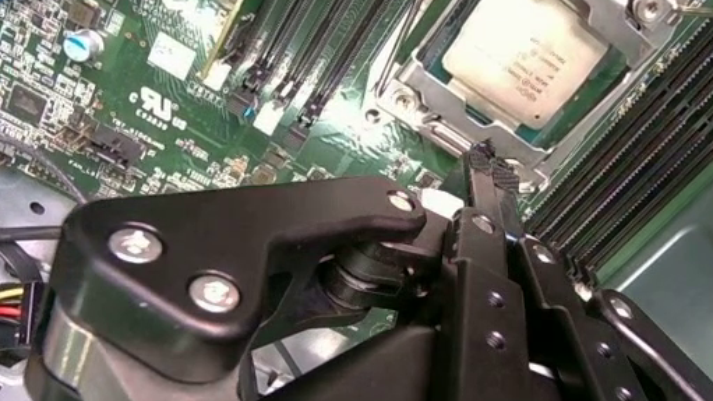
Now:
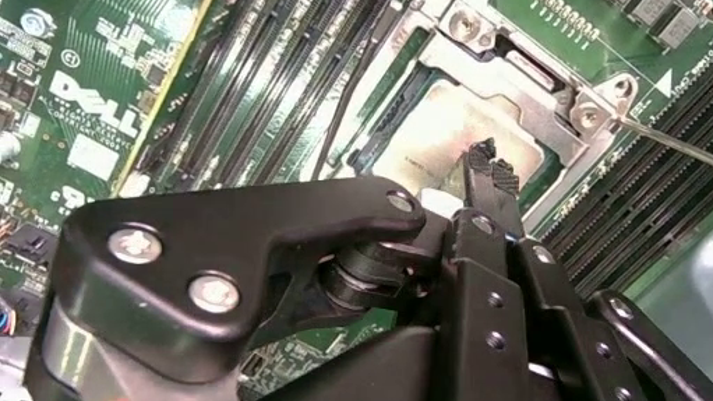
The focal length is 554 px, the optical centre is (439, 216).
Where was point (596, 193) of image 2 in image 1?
[654, 90]
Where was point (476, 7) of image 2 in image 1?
out of view
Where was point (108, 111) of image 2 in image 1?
[188, 7]
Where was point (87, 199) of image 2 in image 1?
[163, 100]
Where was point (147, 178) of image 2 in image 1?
[228, 68]
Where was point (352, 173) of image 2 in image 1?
[420, 68]
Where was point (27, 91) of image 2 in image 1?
out of view
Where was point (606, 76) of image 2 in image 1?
out of view
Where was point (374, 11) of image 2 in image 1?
out of view
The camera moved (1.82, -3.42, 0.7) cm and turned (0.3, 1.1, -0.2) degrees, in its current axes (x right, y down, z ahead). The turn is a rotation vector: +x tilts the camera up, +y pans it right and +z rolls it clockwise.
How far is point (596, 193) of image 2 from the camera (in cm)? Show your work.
In image 1: (654, 90)
Lens distortion: small
With the camera's turn undone = (654, 90) rotated by (-0.3, -1.1, 0.2) degrees = (642, 95)
Disparity in y = 95 - 193 = -98 px
Pixels from centre = 95 - 216 = -121 px
Depth = (focal length * move down - pixels from centre * move ahead) / disparity = (554 * (-3.42) - (-121) * 0.7) / (-98) = (-1894.68 - (-84.7)) / (-98) = -1809.98 / (-98) = 18.5 cm
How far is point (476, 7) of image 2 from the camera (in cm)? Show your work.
In image 1: out of view, so can't triangulate
Depth: about 15.2 cm
